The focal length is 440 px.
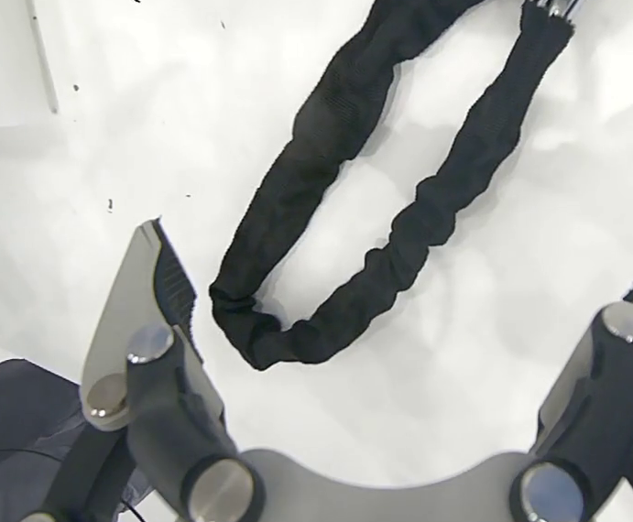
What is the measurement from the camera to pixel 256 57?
9.11 inches

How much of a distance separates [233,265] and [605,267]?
0.677 feet

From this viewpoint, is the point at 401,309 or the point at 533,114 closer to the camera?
the point at 533,114

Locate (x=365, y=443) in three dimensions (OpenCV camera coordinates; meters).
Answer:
(0.033, 0.126, 0.322)

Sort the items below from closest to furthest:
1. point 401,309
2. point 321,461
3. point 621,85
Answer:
1. point 621,85
2. point 401,309
3. point 321,461

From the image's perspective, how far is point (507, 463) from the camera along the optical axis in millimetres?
64

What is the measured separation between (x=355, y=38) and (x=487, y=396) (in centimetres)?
20.7

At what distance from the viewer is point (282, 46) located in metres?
0.220

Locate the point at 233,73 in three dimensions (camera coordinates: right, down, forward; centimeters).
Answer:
(-4.8, -10.3, 24.3)

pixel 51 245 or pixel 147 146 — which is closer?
pixel 147 146

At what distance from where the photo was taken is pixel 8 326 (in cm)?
51.2

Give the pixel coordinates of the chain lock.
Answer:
[347, 96]

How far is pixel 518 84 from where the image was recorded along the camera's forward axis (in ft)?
0.497

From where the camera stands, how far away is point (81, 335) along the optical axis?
44.4 cm

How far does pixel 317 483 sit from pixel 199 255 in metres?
0.270

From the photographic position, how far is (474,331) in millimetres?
238

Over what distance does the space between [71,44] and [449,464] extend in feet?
1.196

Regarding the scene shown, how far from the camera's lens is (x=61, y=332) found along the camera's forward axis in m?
0.461
